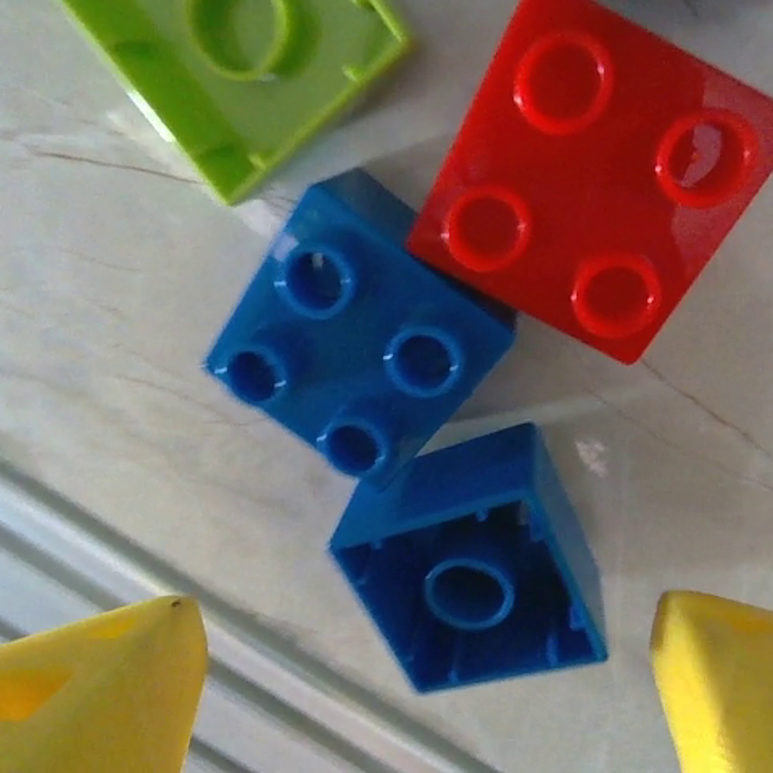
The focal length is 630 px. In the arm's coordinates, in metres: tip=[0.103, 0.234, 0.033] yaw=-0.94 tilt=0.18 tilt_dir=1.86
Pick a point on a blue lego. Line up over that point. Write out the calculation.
Blue lego: pixel (361, 347)
Going straight down, the gripper lands at: (430, 608)
Gap right in the picture ≈ -0.009 m
Gap up in the picture ≈ 0.041 m
Picture right, in the arm's axes = (cos(yaw), sin(yaw)) = (cos(-0.94), sin(-0.94)) = (0.590, -0.808)
Picture up, in the arm's axes = (-sin(yaw), cos(yaw)) = (0.808, 0.590)
Move = gap right · picture right + gap up · picture up = -0.009 · (0.590, -0.808) + 0.041 · (0.808, 0.590) = (0.028, 0.031) m
Target = tip + move = (0.103, 0.234) + (0.028, 0.031) = (0.131, 0.265) m
Length of the move = √(0.028² + 0.031²) = 0.042 m
Lined up to begin with (within 0.02 m)? 0.042 ≥ 0.02, so no
